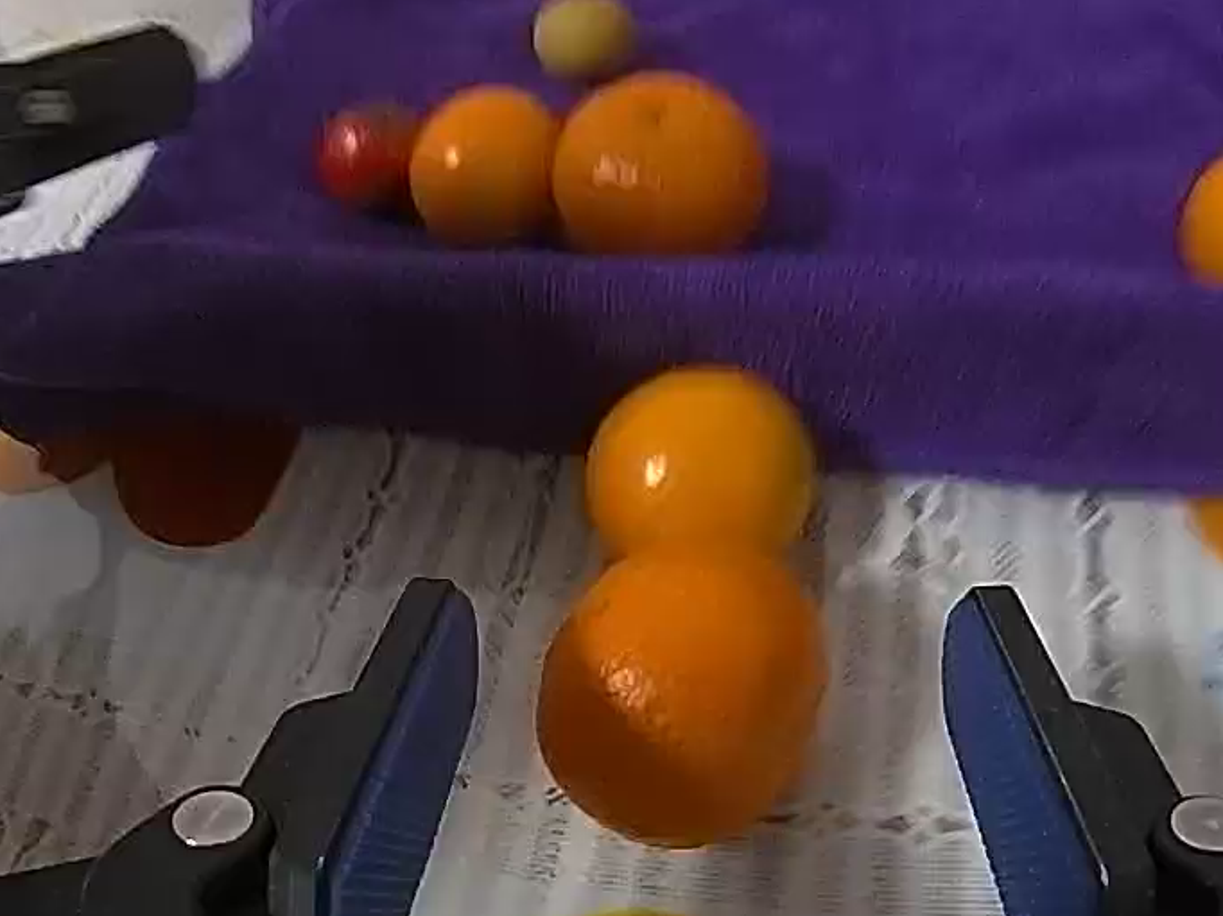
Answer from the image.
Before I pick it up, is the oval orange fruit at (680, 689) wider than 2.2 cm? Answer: Yes.
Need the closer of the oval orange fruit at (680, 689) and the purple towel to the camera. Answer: The oval orange fruit.
